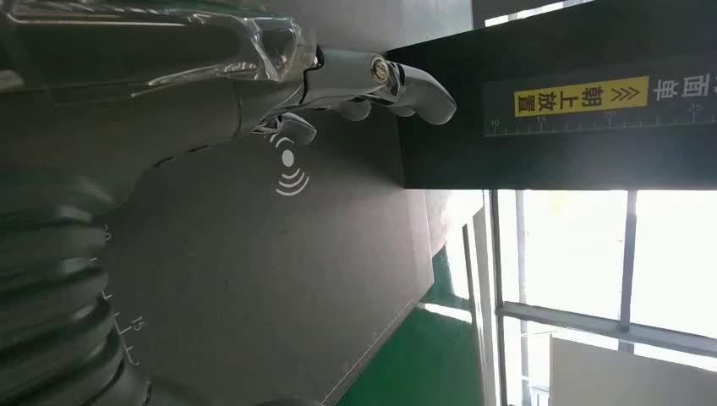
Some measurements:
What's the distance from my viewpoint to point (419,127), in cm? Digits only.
33.7

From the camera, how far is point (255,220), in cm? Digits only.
19.8

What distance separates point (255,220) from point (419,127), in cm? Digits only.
19.5

